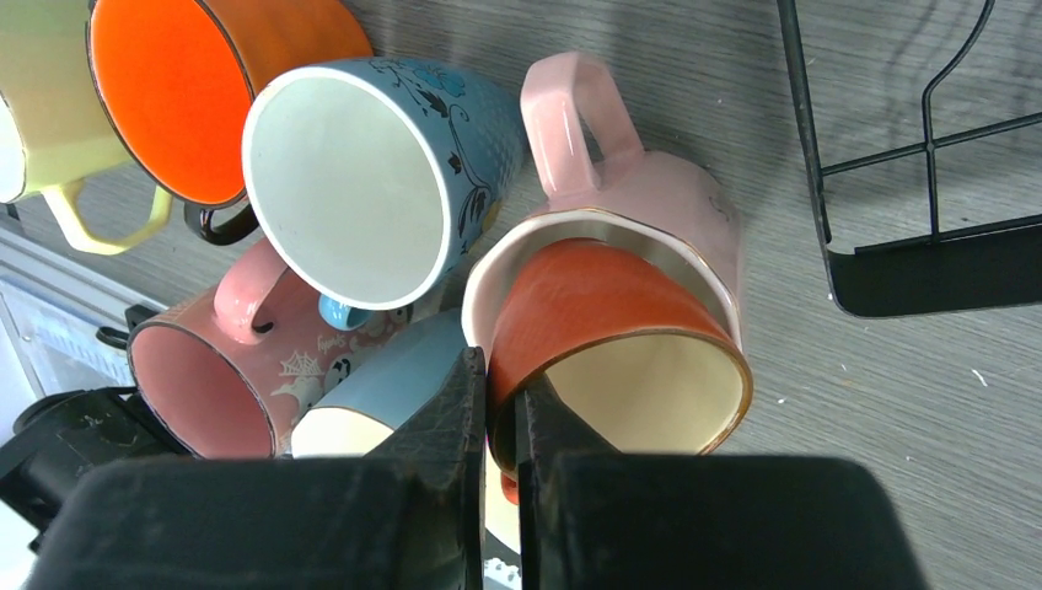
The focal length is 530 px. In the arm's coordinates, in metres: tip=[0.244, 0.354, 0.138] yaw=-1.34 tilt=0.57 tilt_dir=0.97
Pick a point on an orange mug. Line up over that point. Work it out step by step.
Orange mug: pixel (606, 328)
Where the gripper would land: (611, 230)
Gap right in the picture: about 0.033 m
Gap up in the picture: about 0.029 m (measured in the arm's xy plane; from this camera angle, the point appears below the landing spot)
Picture right, in the arm's axes = (cos(yaw), sin(yaw)) = (cos(-1.34), sin(-1.34)) = (0.229, -0.973)
Picture up, in the arm's axes = (-sin(yaw), cos(yaw)) = (0.973, 0.229)
Move = gap right * picture right + gap up * picture up = 0.033 * (0.229, -0.973) + 0.029 * (0.973, 0.229) = (0.036, -0.025) m
Goal = tip + move = (0.244, 0.354) + (0.036, -0.025) = (0.280, 0.329) m
Length of the move = sqrt(0.036^2 + (-0.025)^2) = 0.044 m
Already lined up (within 0.02 m)? 0.044 >= 0.02, so no
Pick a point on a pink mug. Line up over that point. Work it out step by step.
Pink mug: pixel (240, 357)
Where the gripper would land: (611, 230)
Gap right in the picture: about -0.126 m
Gap up in the picture: about -0.037 m
Picture right, in the arm's axes = (cos(yaw), sin(yaw)) = (cos(-1.34), sin(-1.34)) = (0.229, -0.973)
Picture up, in the arm's axes = (-sin(yaw), cos(yaw)) = (0.973, 0.229)
Move = gap right * picture right + gap up * picture up = -0.126 * (0.229, -0.973) + (-0.037) * (0.973, 0.229) = (-0.065, 0.114) m
Goal = tip + move = (0.244, 0.354) + (-0.065, 0.114) = (0.179, 0.468) m
Length of the move = sqrt((-0.065)^2 + 0.114^2) = 0.131 m
Already lined up (within 0.02 m)? 0.131 >= 0.02, so no
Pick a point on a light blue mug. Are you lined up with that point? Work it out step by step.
Light blue mug: pixel (385, 144)
Where the gripper would land: (611, 230)
Gap right in the picture: about -0.057 m
Gap up in the picture: about 0.051 m
Picture right, in the arm's axes = (cos(yaw), sin(yaw)) = (cos(-1.34), sin(-1.34)) = (0.229, -0.973)
Picture up, in the arm's axes = (-sin(yaw), cos(yaw)) = (0.973, 0.229)
Move = gap right * picture right + gap up * picture up = -0.057 * (0.229, -0.973) + 0.051 * (0.973, 0.229) = (0.037, 0.067) m
Goal = tip + move = (0.244, 0.354) + (0.037, 0.067) = (0.281, 0.421) m
Length of the move = sqrt(0.037^2 + 0.067^2) = 0.077 m
Lined up (within 0.02 m)? 0.077 >= 0.02, so no
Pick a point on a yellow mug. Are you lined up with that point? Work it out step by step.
Yellow mug: pixel (59, 141)
Where the gripper would land: (611, 230)
Gap right in the picture: about -0.214 m
Gap up in the picture: about 0.044 m
Picture right, in the arm's axes = (cos(yaw), sin(yaw)) = (cos(-1.34), sin(-1.34)) = (0.229, -0.973)
Picture up, in the arm's axes = (-sin(yaw), cos(yaw)) = (0.973, 0.229)
Move = gap right * picture right + gap up * picture up = -0.214 * (0.229, -0.973) + 0.044 * (0.973, 0.229) = (-0.006, 0.218) m
Goal = tip + move = (0.244, 0.354) + (-0.006, 0.218) = (0.238, 0.572) m
Length of the move = sqrt((-0.006)^2 + 0.218^2) = 0.218 m
Lined up (within 0.02 m)? 0.218 >= 0.02, so no
